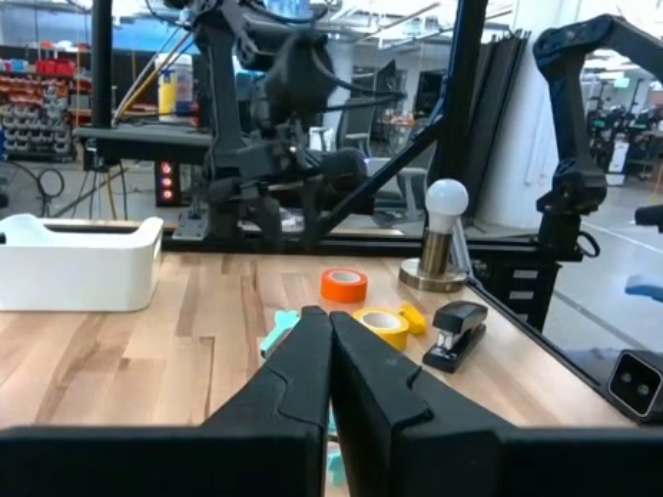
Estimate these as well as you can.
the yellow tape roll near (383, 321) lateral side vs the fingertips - right
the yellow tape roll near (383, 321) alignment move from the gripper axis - right by 7.8 centimeters, then down by 15.2 centimeters
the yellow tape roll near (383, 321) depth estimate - 42.6 centimeters
